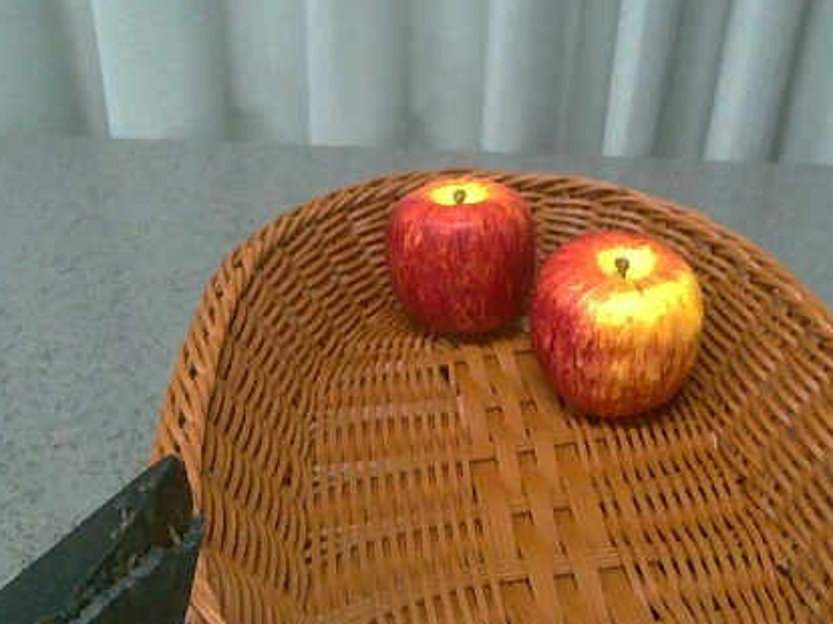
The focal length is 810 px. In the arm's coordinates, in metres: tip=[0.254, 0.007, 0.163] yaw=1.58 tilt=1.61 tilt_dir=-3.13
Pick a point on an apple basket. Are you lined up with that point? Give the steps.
Apple basket: pixel (455, 570)
Where the gripper would land, going straight down: below the picture
Offset right in the picture ≈ 0.000 m
Offset up in the picture ≈ 0.111 m
Picture right, in the arm's axes = (cos(yaw), sin(yaw)) = (cos(1.58), sin(1.58)) = (-0.009, 1.000)
Picture up, in the arm's axes = (-sin(yaw), cos(yaw)) = (-1.000, -0.009)
Move = offset right × picture right + offset up × picture up = 0.000 × (-0.009, 1.000) + 0.111 × (-1.000, -0.009) = (-0.111, -0.001) m
Goal = tip + move = (0.254, 0.007) + (-0.111, -0.001) = (0.143, 0.006) m
Length of the move = √((-0.111)² + (-0.001)²) = 0.111 m
Lined up (within 0.02 m)? 0.111 ≥ 0.02, so no
